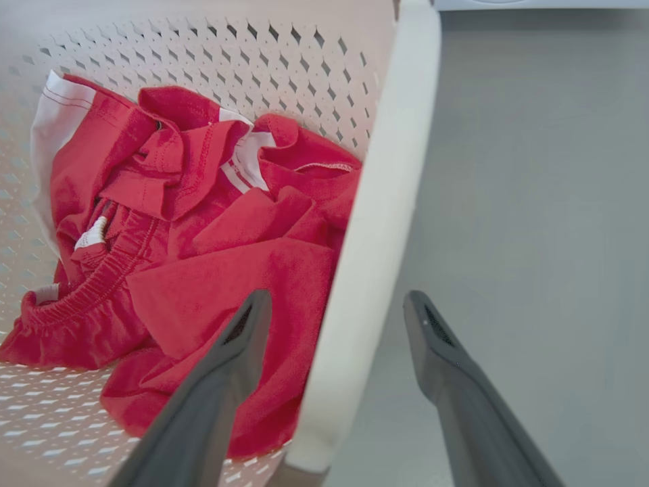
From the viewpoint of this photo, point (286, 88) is 0.18 m away.
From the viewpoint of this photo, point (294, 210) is 0.16 m away.
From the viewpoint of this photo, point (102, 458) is 0.13 m away.
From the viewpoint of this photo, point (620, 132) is 0.17 m away.
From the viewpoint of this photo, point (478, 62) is 0.20 m away.
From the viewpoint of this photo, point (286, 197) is 0.16 m away.
